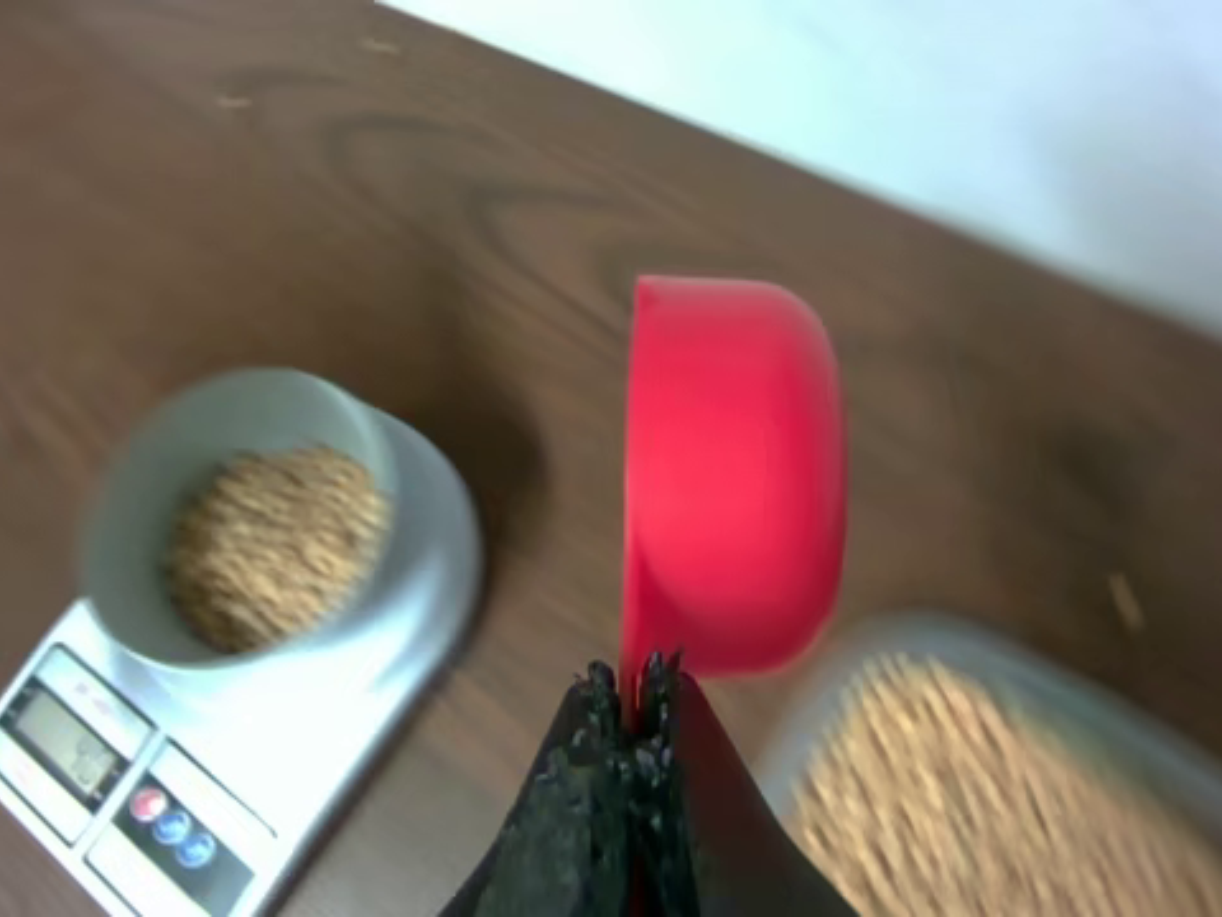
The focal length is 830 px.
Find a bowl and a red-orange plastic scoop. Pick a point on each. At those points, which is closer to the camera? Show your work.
Bowl: at (258, 408), depth ~ 33.9 cm
Red-orange plastic scoop: at (734, 419), depth ~ 10.7 cm
Comparison: 10.7 < 33.9
Answer: red-orange plastic scoop
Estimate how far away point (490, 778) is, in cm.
33.5
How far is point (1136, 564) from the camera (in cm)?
34.2
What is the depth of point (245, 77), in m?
0.533
